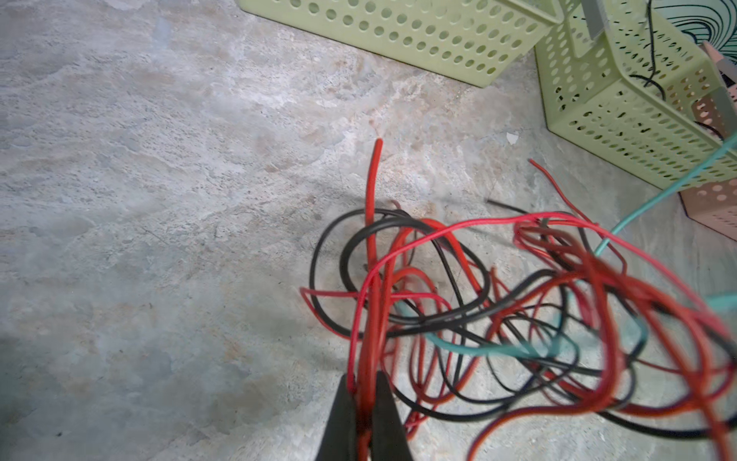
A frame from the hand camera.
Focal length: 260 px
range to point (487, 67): 0.276 metres
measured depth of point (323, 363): 0.161 metres
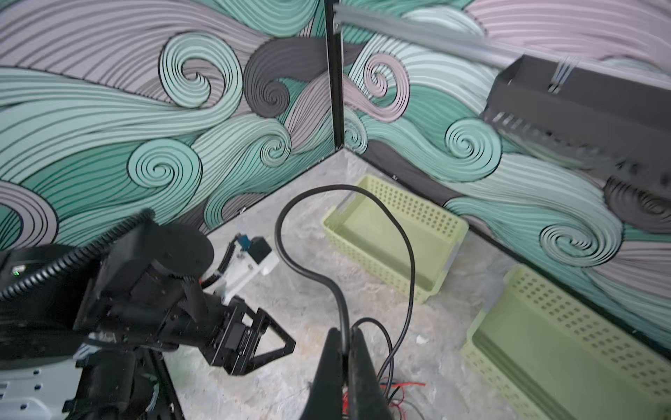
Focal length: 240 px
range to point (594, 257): 0.498 metres
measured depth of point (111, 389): 0.334 metres
